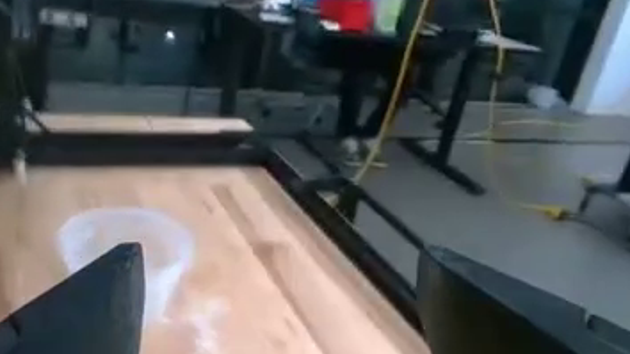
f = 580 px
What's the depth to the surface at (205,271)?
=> roughly 20.6 in
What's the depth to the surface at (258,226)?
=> roughly 24.6 in
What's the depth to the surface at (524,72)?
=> roughly 178.5 in
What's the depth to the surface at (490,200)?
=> roughly 120.5 in
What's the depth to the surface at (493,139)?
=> roughly 160.3 in
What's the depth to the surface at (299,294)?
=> roughly 20.7 in
